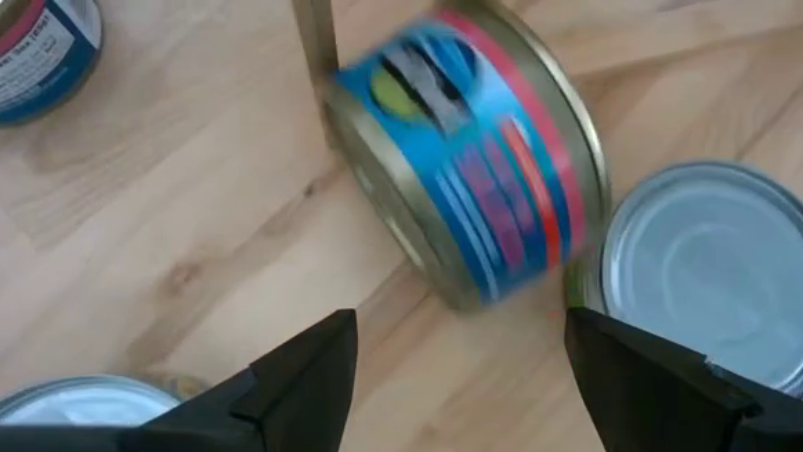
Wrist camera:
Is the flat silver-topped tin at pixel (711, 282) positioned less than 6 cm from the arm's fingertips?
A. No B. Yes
A.
